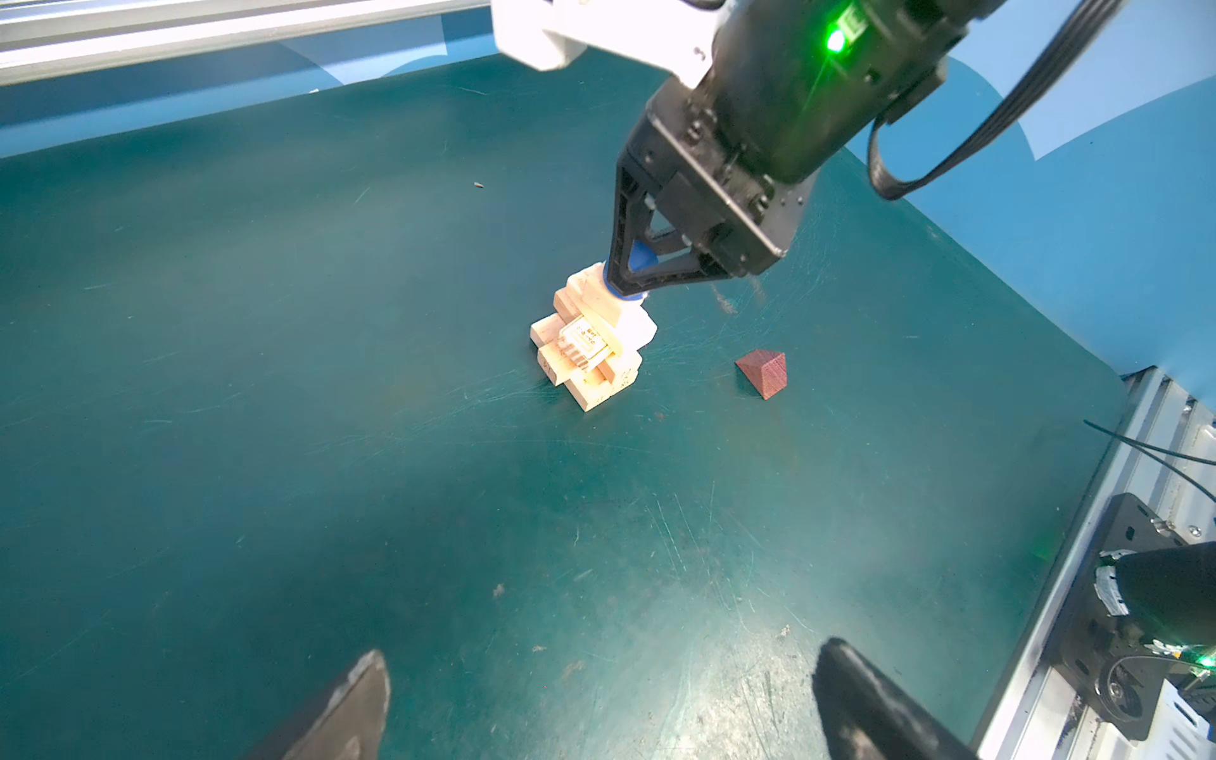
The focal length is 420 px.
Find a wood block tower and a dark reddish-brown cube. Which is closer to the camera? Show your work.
Wood block tower: pixel (589, 346), depth ≈ 27.3 cm
Dark reddish-brown cube: pixel (764, 372), depth ≈ 35.0 cm
Compare the depths: 27.3 < 35.0
Closer to the camera: wood block tower
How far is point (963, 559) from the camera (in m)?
0.335
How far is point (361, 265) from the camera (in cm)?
32.9
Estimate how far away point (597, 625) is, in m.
0.262
